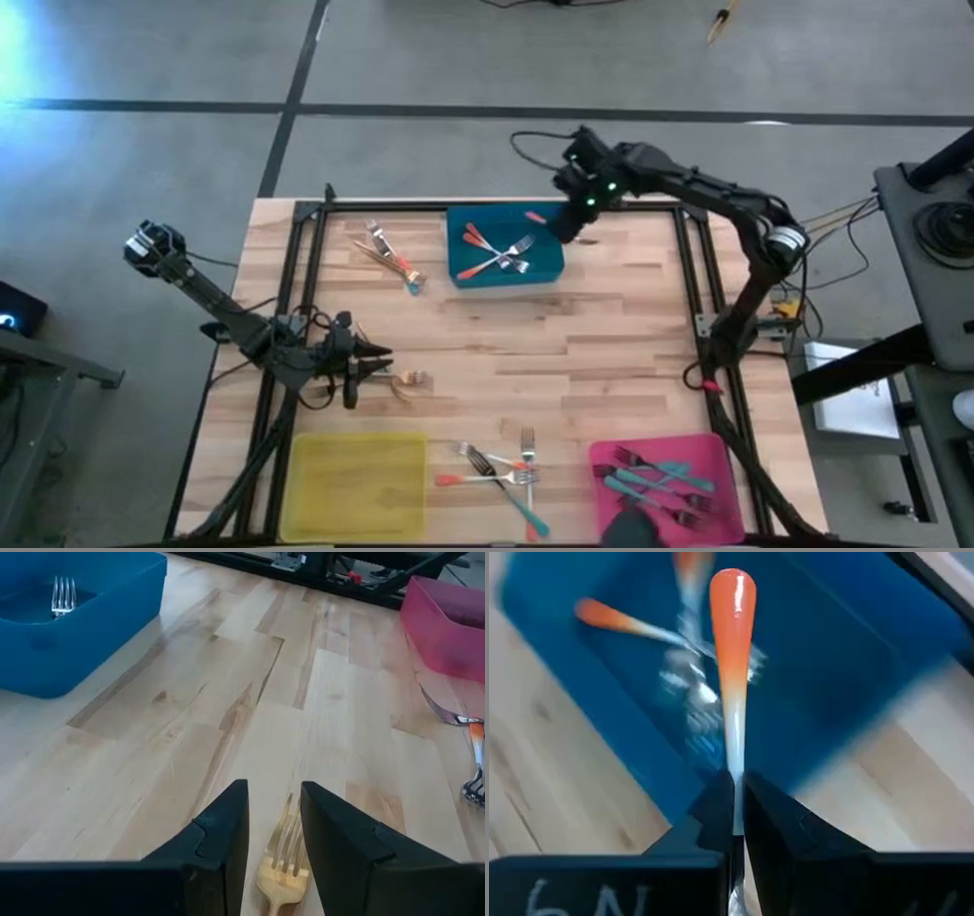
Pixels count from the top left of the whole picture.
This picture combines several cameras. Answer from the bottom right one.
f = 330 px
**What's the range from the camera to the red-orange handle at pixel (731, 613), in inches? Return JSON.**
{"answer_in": 4.4}

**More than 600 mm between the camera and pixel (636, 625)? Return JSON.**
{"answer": false}

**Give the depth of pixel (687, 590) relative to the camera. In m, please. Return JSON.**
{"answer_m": 0.262}

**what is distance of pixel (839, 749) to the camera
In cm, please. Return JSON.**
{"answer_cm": 23.8}

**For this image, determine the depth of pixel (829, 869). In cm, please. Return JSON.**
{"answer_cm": 5.1}

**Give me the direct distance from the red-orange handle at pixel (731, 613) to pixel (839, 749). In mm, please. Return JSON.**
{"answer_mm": 157}

